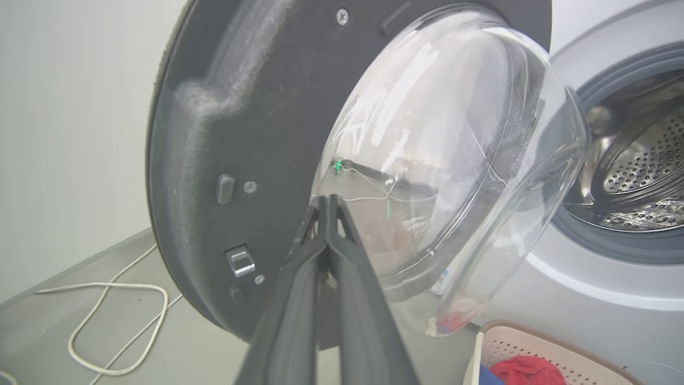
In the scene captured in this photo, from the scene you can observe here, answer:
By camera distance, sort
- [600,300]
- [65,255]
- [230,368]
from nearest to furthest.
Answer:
[600,300]
[230,368]
[65,255]

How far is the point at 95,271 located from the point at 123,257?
79 millimetres

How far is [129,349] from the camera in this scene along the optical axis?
56.7 centimetres

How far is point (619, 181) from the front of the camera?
0.397 m

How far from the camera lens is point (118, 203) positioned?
0.724m

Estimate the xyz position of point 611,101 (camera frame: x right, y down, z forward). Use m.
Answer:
(0.394, -0.122, 0.357)

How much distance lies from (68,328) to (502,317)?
3.395ft

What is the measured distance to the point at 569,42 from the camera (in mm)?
345

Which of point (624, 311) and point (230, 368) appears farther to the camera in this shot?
point (230, 368)

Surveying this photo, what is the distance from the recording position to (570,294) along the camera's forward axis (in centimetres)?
47.2

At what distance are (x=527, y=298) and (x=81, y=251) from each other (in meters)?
1.108

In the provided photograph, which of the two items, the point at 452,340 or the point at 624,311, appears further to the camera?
the point at 452,340

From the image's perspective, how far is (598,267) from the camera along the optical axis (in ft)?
1.462

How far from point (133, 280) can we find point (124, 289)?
0.030 meters

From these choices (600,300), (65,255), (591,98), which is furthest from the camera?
(65,255)

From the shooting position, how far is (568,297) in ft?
1.561

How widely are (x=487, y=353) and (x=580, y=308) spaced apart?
7.64 inches

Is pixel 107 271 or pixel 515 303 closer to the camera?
pixel 515 303

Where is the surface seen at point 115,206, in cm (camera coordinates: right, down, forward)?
(-63.4, 5.9, 72.1)

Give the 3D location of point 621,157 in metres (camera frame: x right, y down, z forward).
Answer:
(0.436, -0.044, 0.383)

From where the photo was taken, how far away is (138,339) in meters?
0.591

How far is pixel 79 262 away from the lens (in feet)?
2.274

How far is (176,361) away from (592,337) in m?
0.857
